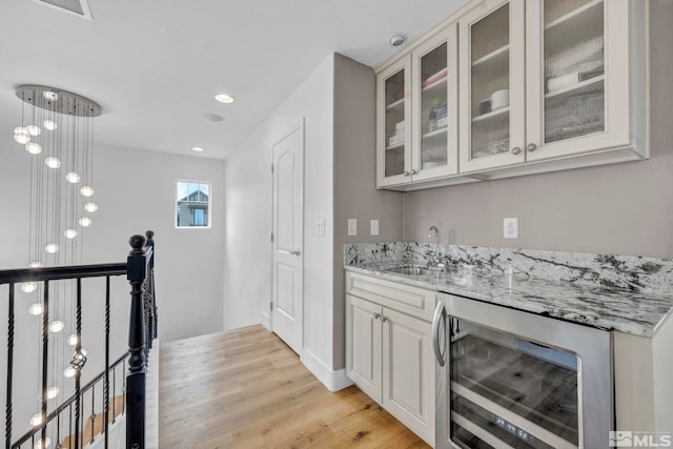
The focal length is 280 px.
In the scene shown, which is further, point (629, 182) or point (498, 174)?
point (498, 174)

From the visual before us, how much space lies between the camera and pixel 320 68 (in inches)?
90.6

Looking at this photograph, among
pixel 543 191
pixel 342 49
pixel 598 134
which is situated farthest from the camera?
pixel 342 49

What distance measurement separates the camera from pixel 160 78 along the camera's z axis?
8.25ft

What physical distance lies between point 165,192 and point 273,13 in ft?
14.0

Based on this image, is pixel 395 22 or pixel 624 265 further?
pixel 395 22

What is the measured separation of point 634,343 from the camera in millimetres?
835

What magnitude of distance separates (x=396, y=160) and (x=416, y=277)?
0.96 m

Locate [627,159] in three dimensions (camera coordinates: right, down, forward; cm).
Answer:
(132, -30, 127)

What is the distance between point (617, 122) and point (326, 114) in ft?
5.51

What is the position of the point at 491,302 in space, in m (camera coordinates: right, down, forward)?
(0.66, 0.33, 1.19)

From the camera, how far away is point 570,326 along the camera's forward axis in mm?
958

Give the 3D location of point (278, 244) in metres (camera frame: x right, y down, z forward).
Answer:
(-0.64, 0.22, 3.09)

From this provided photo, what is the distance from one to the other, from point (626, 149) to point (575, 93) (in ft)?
1.07

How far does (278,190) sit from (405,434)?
2.40 meters

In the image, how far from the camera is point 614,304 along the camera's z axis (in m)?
1.05

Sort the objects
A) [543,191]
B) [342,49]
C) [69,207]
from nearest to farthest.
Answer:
[543,191] < [342,49] < [69,207]

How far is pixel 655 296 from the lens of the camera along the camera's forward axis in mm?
1186

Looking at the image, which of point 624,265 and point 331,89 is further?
point 331,89

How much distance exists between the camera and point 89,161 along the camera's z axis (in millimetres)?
4281

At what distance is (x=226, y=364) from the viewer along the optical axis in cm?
250

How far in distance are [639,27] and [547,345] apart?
1372 millimetres

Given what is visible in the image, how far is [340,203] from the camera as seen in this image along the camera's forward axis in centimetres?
212
